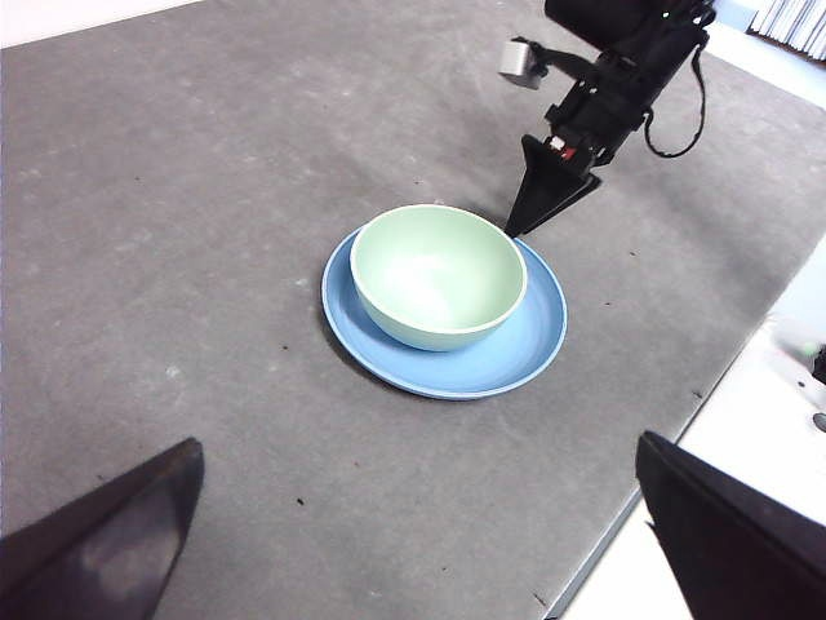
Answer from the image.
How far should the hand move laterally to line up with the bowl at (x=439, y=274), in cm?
Right 1.4cm.
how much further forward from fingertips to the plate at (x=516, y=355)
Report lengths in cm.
31.5cm.
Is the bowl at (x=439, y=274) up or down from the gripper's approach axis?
Down.
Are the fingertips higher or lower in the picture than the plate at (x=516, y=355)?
Lower.
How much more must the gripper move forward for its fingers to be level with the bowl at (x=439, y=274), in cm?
38.9cm.
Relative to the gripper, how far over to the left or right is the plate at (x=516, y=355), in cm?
Right 7.3cm.
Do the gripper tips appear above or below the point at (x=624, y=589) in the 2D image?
Above.
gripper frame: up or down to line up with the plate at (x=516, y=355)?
Down.
